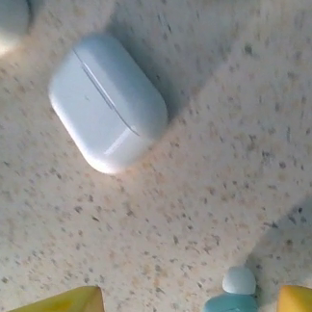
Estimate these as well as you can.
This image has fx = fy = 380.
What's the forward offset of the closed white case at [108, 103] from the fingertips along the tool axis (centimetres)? 8.0 centimetres
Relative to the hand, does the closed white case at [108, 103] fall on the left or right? Left
